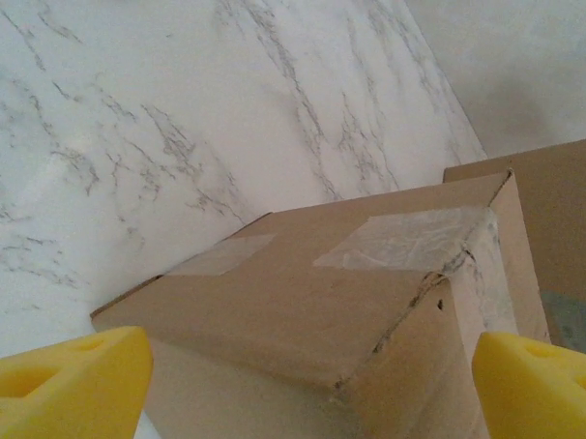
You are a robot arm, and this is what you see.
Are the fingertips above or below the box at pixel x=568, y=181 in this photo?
Below.
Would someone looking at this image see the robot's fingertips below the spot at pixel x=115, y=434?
No.
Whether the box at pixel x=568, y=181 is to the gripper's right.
Yes.
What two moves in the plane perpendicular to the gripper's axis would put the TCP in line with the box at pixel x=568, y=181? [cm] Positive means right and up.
(24.0, -6.2)
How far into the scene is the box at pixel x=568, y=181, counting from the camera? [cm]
35.5
